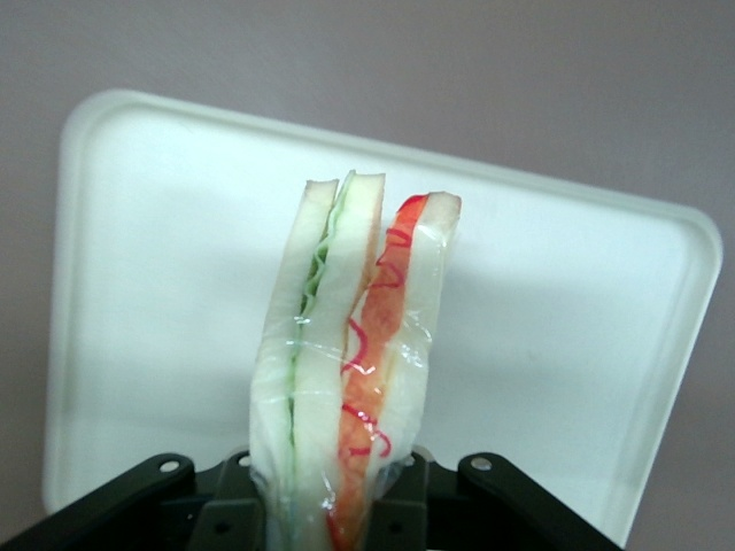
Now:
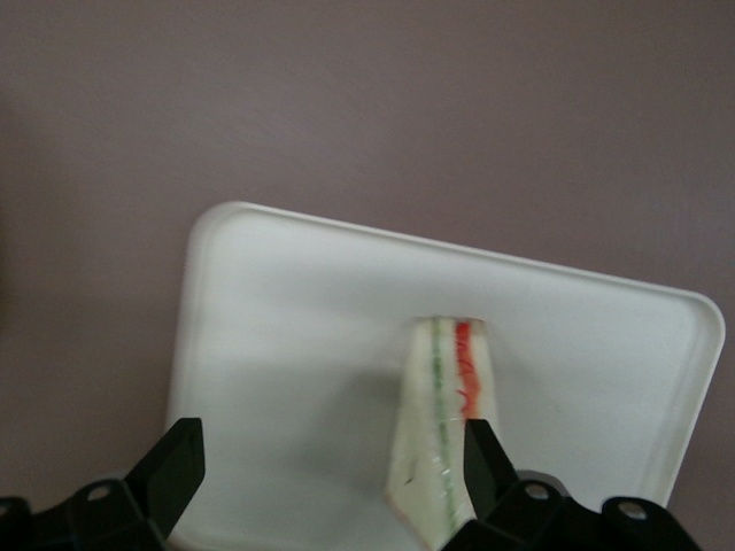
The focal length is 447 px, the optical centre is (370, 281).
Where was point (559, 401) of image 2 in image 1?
[532, 344]
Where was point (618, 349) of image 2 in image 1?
[600, 280]
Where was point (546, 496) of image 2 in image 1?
on the gripper
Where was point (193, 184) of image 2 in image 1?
[60, 66]
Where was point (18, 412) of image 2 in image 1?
out of view
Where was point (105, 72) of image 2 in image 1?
out of view
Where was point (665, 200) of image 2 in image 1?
[656, 96]
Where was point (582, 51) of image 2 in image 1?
out of view
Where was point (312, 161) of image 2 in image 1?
[220, 38]
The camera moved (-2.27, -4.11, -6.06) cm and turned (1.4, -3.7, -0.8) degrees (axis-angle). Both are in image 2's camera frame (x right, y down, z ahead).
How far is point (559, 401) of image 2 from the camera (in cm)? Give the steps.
Match in image 1: (532, 344)
Lens distortion: small
Corrected for the turn = (532, 344) rotated by (-1.4, 3.7, 0.8) degrees = (565, 360)
Parallax in y = 360 - 401 = -41 px
Pixels from centre = 360 - 281 = 79 px
Depth = (focal length · move down - pixels from centre · move ahead) / parallax = (447 · (-4.11) - 79 · (-6.06)) / (-41) = (-1837.17 - (-478.74)) / (-41) = -1358.43 / (-41) = 33.1 cm
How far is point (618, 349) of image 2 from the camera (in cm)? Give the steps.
Match in image 1: (600, 280)
Lens distortion: small
Corrected for the turn = (600, 280) rotated by (-1.4, 3.7, 0.8) degrees = (638, 295)
Parallax in y = 295 - 349 = -54 px
Pixels from centre = 295 - 281 = 14 px
Depth = (focal length · move down - pixels from centre · move ahead) / parallax = (447 · (-4.11) - 14 · (-6.06)) / (-54) = (-1837.17 - (-84.84)) / (-54) = -1752.33 / (-54) = 32.5 cm
